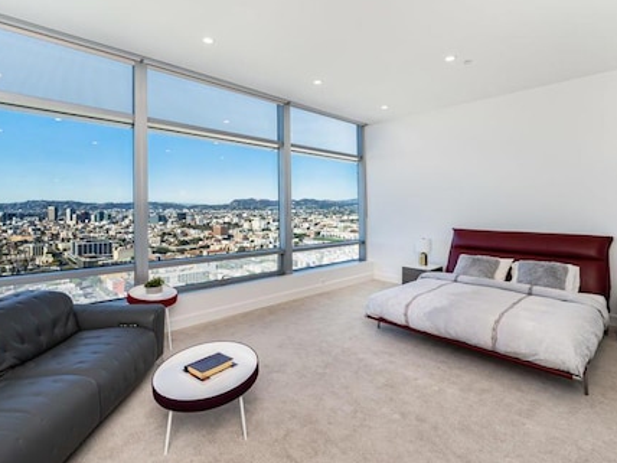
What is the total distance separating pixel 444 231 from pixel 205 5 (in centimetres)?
474

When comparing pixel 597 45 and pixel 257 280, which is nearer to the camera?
pixel 597 45

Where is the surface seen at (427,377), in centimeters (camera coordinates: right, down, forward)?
(104, 126, 284)

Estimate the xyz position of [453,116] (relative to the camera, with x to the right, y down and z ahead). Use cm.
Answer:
(244, -196, 525)

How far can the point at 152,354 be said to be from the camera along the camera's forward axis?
279 centimetres

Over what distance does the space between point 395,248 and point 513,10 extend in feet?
13.7

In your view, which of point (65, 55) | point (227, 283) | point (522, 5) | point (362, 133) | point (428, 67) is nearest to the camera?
point (522, 5)

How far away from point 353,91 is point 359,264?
3205 mm

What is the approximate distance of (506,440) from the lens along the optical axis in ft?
6.84

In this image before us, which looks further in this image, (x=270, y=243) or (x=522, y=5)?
(x=270, y=243)

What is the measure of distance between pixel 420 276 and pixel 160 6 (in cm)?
443

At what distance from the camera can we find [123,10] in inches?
104

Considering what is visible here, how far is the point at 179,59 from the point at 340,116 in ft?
10.2

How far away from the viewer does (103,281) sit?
356cm

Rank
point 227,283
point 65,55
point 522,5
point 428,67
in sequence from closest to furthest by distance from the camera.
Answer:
point 522,5 < point 65,55 < point 428,67 < point 227,283

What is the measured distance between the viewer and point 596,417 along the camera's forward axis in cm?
229

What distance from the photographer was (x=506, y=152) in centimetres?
474

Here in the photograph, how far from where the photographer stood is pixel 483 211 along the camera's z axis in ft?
16.5

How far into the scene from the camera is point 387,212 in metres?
6.26

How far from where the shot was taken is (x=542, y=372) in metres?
2.90

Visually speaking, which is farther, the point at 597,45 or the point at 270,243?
the point at 270,243

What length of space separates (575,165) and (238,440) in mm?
5018

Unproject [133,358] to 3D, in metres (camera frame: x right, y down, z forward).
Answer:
(-1.35, 0.97, 2.48)
